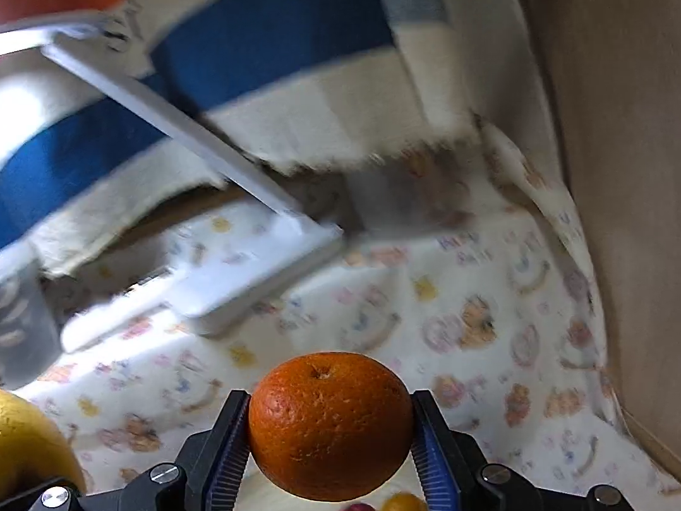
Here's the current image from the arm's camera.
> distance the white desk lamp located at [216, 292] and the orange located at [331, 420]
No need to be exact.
17 cm
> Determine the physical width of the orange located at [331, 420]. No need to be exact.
5 cm
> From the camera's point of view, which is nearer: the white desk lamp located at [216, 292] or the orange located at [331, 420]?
the orange
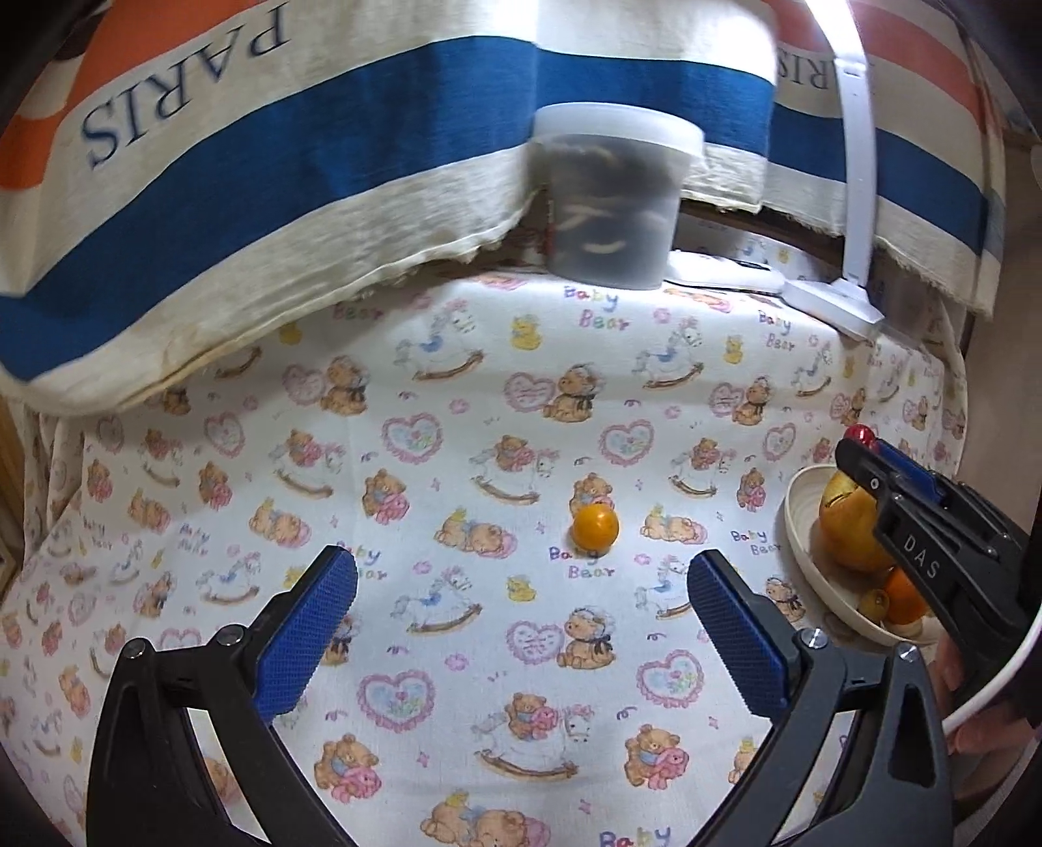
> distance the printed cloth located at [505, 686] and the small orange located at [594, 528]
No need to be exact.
11 cm
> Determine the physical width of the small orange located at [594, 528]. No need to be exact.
3 cm
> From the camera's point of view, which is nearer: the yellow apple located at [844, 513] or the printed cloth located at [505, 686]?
the printed cloth
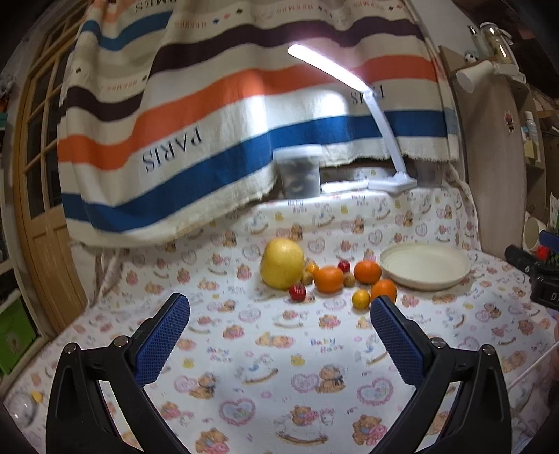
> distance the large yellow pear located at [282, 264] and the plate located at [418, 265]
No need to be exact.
27 cm
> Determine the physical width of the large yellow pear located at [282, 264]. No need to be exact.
7 cm
